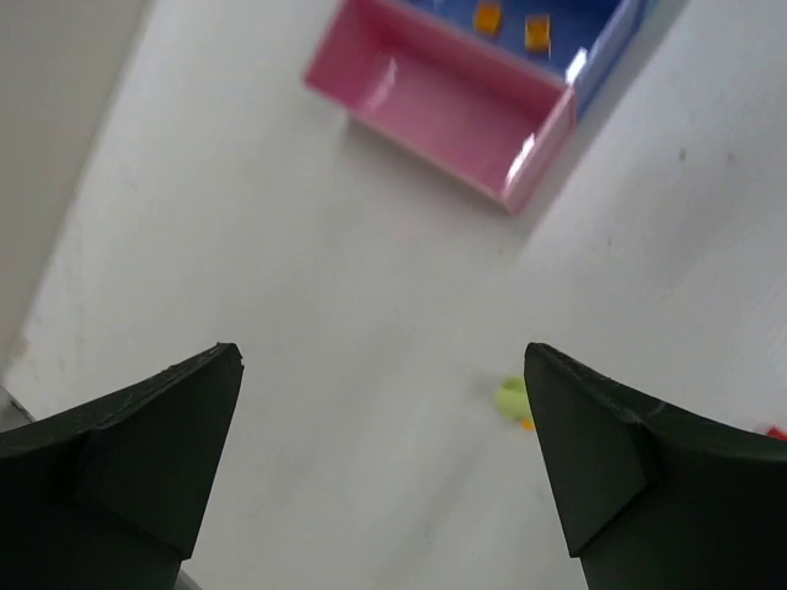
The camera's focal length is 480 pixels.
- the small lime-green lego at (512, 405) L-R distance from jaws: 80 millimeters to the right
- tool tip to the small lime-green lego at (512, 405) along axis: 62 millimeters
